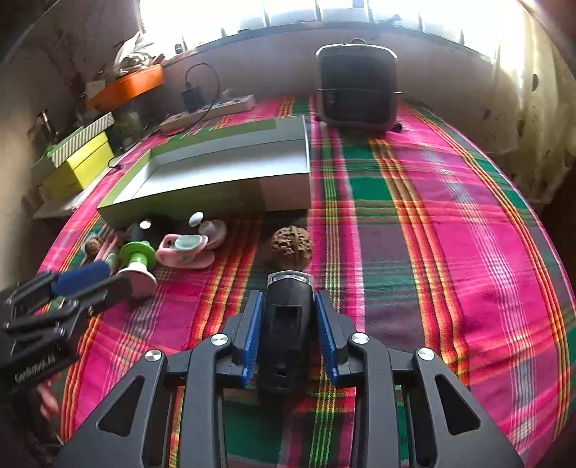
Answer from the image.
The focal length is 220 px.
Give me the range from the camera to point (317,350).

11.0 cm

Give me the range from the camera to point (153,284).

14.1 cm

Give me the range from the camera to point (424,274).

12.8 cm

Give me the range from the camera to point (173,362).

6.6 cm

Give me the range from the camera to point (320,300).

10.9 cm

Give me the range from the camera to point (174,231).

18.8 cm

